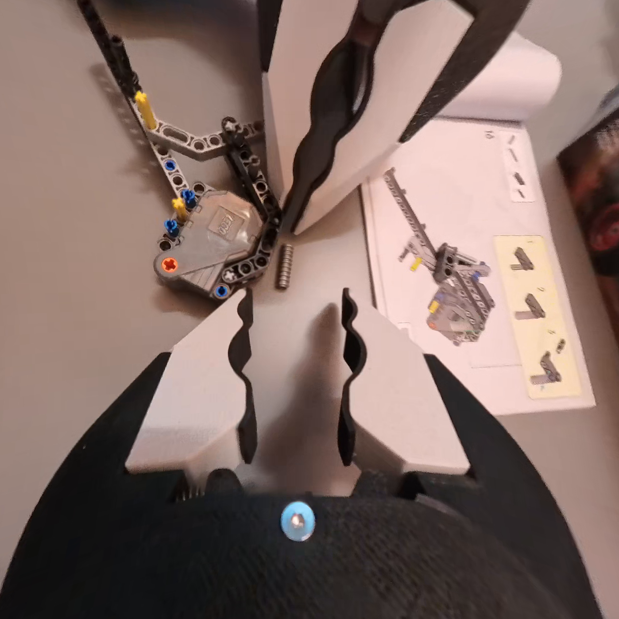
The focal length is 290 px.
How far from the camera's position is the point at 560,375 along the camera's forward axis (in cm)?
18.1

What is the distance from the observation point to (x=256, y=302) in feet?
0.522

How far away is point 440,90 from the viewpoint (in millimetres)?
117

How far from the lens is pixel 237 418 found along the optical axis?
0.070 meters

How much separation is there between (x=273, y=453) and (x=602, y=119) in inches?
11.18

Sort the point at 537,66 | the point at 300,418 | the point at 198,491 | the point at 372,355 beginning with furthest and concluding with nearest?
the point at 537,66 → the point at 300,418 → the point at 372,355 → the point at 198,491

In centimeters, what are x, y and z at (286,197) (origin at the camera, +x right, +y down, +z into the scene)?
(-1.2, -5.5, 14.7)

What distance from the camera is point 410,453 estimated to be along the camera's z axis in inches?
2.54

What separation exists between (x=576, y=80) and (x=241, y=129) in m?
0.280

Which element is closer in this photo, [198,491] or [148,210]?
[198,491]

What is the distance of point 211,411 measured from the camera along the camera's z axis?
72mm

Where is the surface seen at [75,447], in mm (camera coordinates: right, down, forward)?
(-52, 31, 62)

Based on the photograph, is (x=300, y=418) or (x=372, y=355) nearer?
(x=372, y=355)

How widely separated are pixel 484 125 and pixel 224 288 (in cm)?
21.8

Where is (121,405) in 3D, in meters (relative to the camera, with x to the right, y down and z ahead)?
(-0.048, 0.025, 0.072)

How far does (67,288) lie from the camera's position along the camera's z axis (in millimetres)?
143

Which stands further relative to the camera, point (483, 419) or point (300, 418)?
point (300, 418)

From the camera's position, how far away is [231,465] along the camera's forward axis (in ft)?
0.237

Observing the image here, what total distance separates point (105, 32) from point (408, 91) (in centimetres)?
15.5

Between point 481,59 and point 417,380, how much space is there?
0.383 ft

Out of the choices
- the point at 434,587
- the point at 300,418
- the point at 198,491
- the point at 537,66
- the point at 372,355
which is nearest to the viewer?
the point at 434,587

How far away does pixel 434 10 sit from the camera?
0.104 m

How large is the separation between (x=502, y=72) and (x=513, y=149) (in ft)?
0.157
